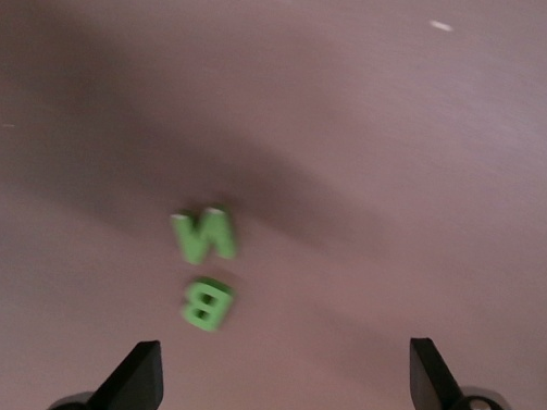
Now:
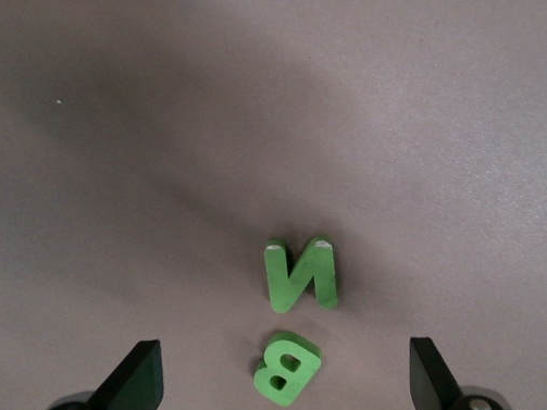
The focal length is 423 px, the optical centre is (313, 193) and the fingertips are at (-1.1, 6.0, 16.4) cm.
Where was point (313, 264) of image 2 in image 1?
[211, 227]
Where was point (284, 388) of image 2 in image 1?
[206, 318]
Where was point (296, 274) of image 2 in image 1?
[202, 236]
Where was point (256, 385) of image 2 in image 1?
[183, 316]
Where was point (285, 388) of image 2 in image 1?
[207, 318]
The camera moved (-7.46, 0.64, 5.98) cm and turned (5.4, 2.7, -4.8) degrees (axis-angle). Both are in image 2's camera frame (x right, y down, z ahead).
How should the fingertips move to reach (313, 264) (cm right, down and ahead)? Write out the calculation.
Same point in image 1: (211, 227)
Lens distortion: small
Without the rotation = (211, 227) rotated by (-5.4, -2.7, 4.8) degrees = (184, 258)
Parallax in x = 184 - 313 = -129 px
Pixels from centre = 184 - 313 = -129 px
Depth = (focal length * move right - pixels from centre * move ahead) / parallax = (423 * (-7.46) - (-129) * 5.98) / (-129) = (-3155.58 - (-771.42)) / (-129) = -2384.16 / (-129) = 18.5 cm
Right of the camera = (x - centre x) * depth / focal length = (313 - 313) * 18.5 / 423 = 0.0 cm
Down from the camera = (y - centre y) * depth / focal length = (264 - 193) * 18.5 / 423 = 3.1 cm
From the fingertips = (right, down, depth) - fingertips = (0.0, 3.1, 18.5) - (-1.1, 6.0, 16.4) = (1.1, -2.9, 2.1) cm
Between the fingers? no
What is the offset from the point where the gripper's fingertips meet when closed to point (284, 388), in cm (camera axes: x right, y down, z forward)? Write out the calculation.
Same point in image 1: (206, 318)
Lens distortion: small
Without the rotation = (206, 318) rotated by (-5.4, -2.7, 4.8) degrees = (168, 354)
Parallax in x = 168 - 284 = -116 px
Pixels from centre = 168 - 313 = -145 px
Depth = (focal length * move right - pixels from centre * move ahead) / parallax = (423 * (-7.46) - (-145) * 5.98) / (-116) = (-3155.58 - (-867.1)) / (-116) = -2288.48 / (-116) = 19.7 cm
Right of the camera = (x - centre x) * depth / focal length = (284 - 313) * 19.7 / 423 = -1.4 cm
Down from the camera = (y - centre y) * depth / focal length = (388 - 193) * 19.7 / 423 = 9.1 cm
From the fingertips = (right, down, depth) - fingertips = (-1.4, 9.1, 19.7) - (-1.1, 6.0, 16.4) = (-0.3, 3.1, 3.3) cm
Between the fingers? no
